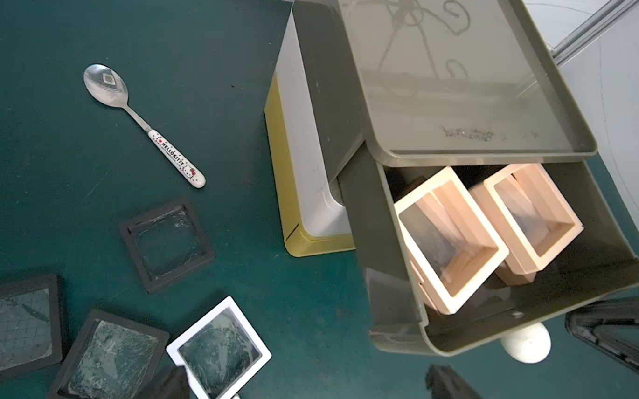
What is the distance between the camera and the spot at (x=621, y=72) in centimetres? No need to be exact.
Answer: About 67 centimeters.
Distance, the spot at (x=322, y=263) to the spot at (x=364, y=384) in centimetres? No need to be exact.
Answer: About 13 centimeters.
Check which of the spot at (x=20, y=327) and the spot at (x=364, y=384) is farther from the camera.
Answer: The spot at (x=364, y=384).
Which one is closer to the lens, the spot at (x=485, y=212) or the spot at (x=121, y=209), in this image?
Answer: The spot at (x=485, y=212).
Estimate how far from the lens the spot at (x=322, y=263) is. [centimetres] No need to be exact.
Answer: About 36 centimeters.
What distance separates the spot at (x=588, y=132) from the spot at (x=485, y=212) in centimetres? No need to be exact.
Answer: About 10 centimeters.
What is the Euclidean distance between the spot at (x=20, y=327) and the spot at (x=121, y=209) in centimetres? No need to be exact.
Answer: About 12 centimeters.
